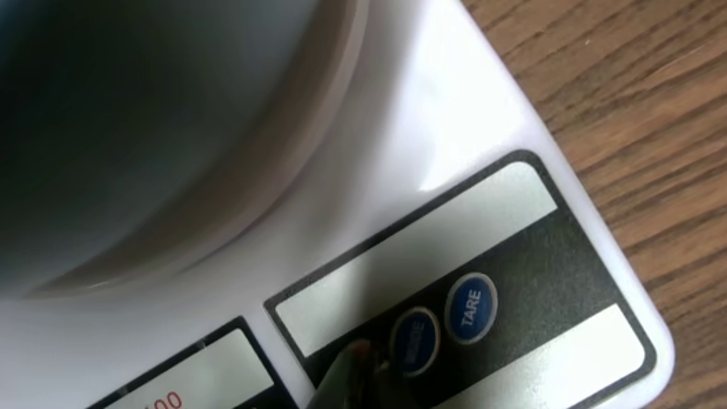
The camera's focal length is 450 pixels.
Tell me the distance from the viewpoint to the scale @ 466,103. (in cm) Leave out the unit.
9.7

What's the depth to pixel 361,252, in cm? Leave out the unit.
9.8

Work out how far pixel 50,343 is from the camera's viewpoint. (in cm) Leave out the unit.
10.5

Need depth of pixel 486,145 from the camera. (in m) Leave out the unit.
0.096

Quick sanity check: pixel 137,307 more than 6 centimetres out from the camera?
Yes.

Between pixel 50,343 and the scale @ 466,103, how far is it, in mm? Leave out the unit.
111

